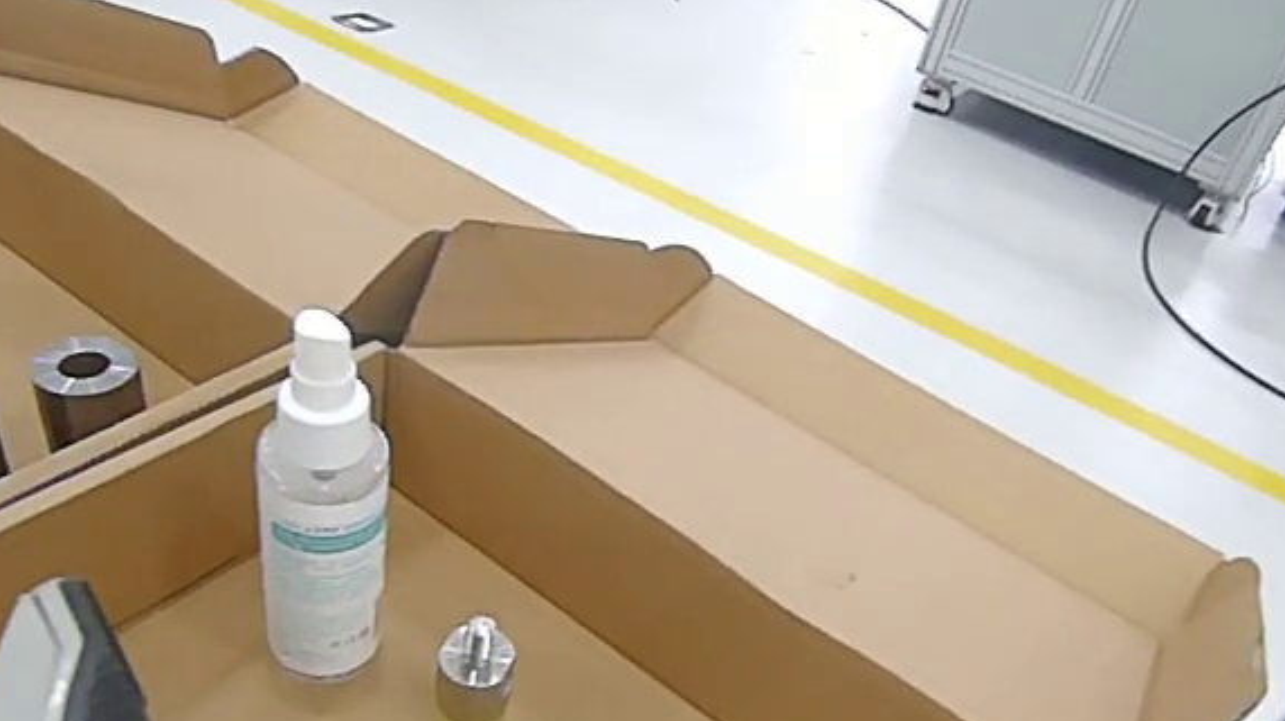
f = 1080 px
<question>the bottle at (326, 542) how wide
Use mm. Answer in JSON.</question>
<answer>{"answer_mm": 40}</answer>
<question>How far off is the bottle at (326, 542) from the fitting at (475, 699)? Use mm. Answer in JSON.</question>
<answer>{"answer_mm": 70}</answer>
